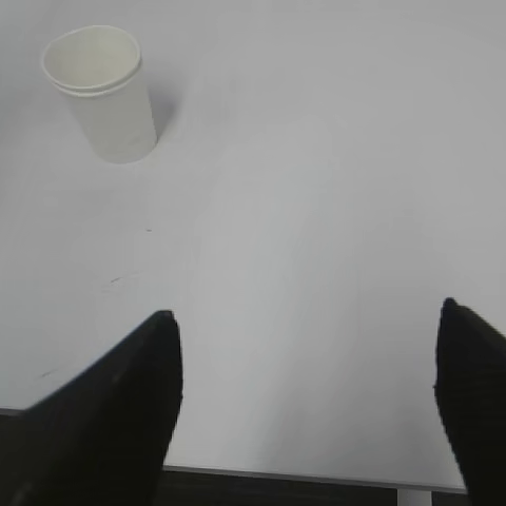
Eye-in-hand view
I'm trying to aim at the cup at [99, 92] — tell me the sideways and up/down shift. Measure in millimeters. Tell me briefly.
Shift it 144 mm to the left and 12 mm up.
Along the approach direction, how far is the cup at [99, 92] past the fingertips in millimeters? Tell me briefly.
283 mm forward.
